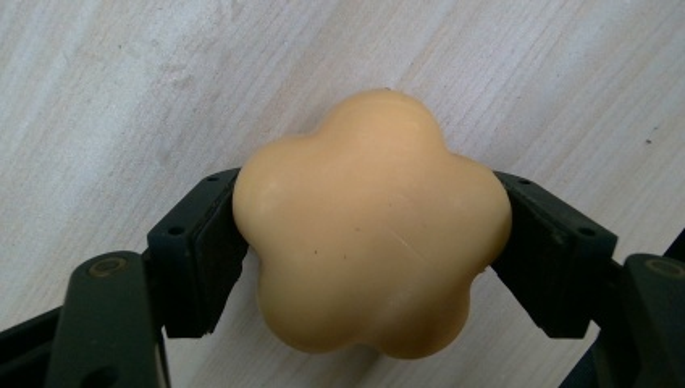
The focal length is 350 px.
Estimate how far the surface at (238, 267) lies from the surface at (42, 202) in the physical scene. Reply in plain English. The estimated distance from the surface at (238, 267) to the surface at (42, 202) is 2.6 inches.
Guess how far the surface at (503, 210) is from the lens. Reply in plain English. From where the picture was taken, the surface at (503, 210) is about 3.0 inches away.
Give me the range from the camera to the surface at (42, 202). Reply in plain English. In camera coordinates, the surface at (42, 202) has a depth of 4.0 inches.
Could you work out the distance between the surface at (39, 345) and the surface at (464, 265)? Reply in plain English. Measured point to point, the surface at (39, 345) and the surface at (464, 265) are 3.2 inches apart.
I want the depth gap: how far behind the surface at (464, 265) is the surface at (567, 96)? Reply in plain English. The distance from the camera to the surface at (567, 96) minus the distance to the surface at (464, 265) comes out to 1.3 inches.
I'm wondering how far the surface at (163, 167) is from the surface at (503, 210). Reply in plain English. The distance separating the surface at (503, 210) and the surface at (163, 167) is roughly 3.7 inches.
How far back from the lens is the surface at (163, 167)? Reply in plain English. The distance from the camera to the surface at (163, 167) comes out to 4.1 inches.
